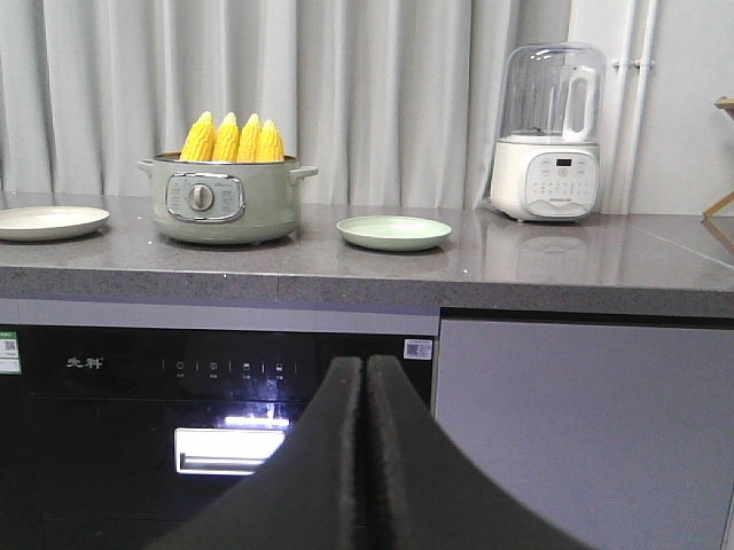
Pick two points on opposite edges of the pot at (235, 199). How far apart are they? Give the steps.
Actual size ≈ 23.1 cm
Edges: (152, 196), (299, 202)
Size in the image = √((299 − 152)² + (202 − 196)²) = 147 px
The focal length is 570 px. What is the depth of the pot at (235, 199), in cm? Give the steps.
Depth = focal length × actual size / size in the image = 570 × 23.1 / 147 = 89.6 cm
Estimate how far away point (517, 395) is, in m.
0.819
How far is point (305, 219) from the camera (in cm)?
118.0
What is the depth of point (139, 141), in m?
1.366
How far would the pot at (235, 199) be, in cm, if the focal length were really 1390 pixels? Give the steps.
Depth = focal length × actual size / size in the image = 1390 × 23.1 / 147 = 218.4 cm
